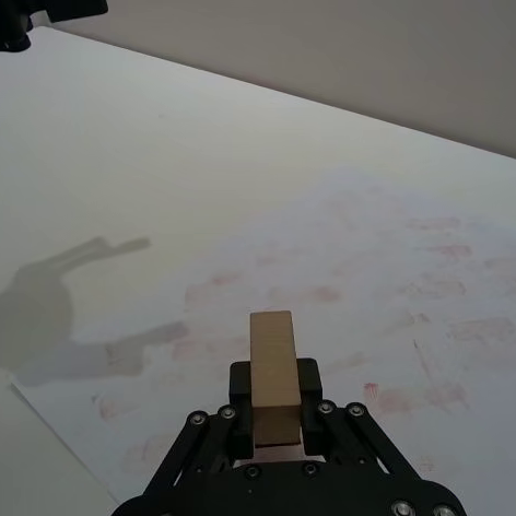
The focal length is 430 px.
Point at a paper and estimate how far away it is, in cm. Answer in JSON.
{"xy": [406, 284], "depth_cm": 26.8}
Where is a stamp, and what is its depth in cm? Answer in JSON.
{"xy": [274, 368], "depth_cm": 16.7}
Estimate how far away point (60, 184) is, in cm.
35.3
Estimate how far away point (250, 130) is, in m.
0.426
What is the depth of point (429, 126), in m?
0.428
